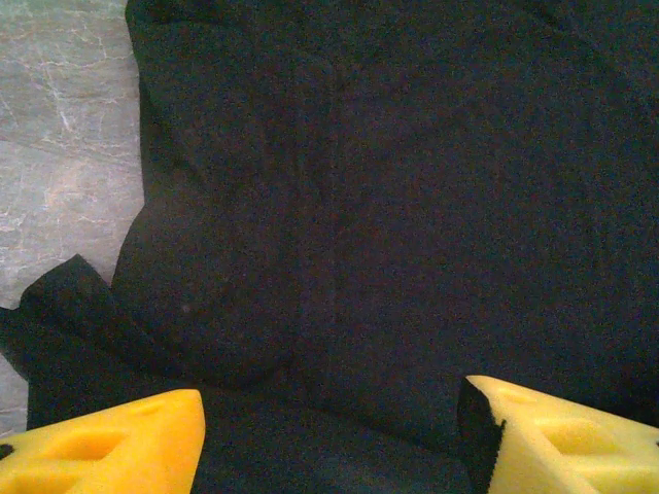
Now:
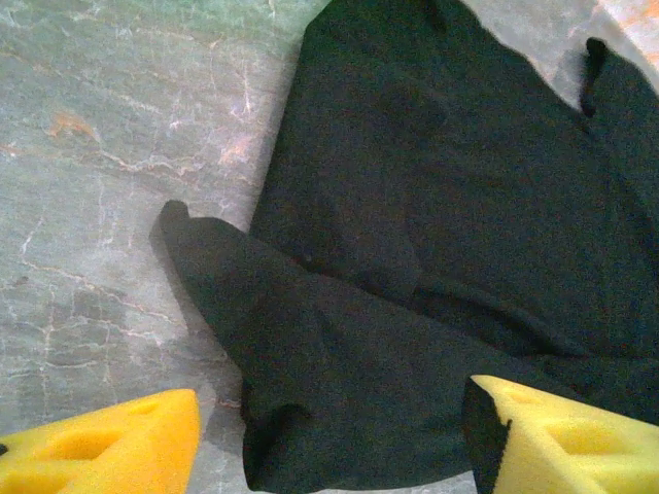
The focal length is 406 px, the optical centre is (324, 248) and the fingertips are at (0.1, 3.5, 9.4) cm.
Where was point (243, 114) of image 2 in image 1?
[62, 137]
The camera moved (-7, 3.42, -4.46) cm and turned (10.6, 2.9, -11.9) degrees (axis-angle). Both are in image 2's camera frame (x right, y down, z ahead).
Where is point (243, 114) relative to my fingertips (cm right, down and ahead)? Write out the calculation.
Match in image 1: (62, 137)
Lens distortion: small
Corrected for the turn = (62, 137) rotated by (-10.6, -2.9, 11.9) degrees = (66, 160)
Parallax in x = 66 - 243 = -177 px
Pixels from centre = 66 - 324 = -258 px
Depth = (focal length * move right - pixels from centre * move ahead) / parallax = (406 * (-7) - (-258) * (-4.46)) / (-177) = (-2842 - 1150.68) / (-177) = -3992.68 / (-177) = 22.6 cm
Right of the camera = (x - centre x) * depth / focal length = (243 - 324) * 22.6 / 406 = -4.5 cm
Down from the camera = (y - centre y) * depth / focal length = (114 - 248) * 22.6 / 406 = -7.5 cm
From the fingertips = (right, down, depth) - fingertips = (-4.5, -7.5, 22.6) - (0.1, 3.5, 9.4) = (-4.6, -11.0, 13.2) cm
Would the fingertips close on that exact spot? no
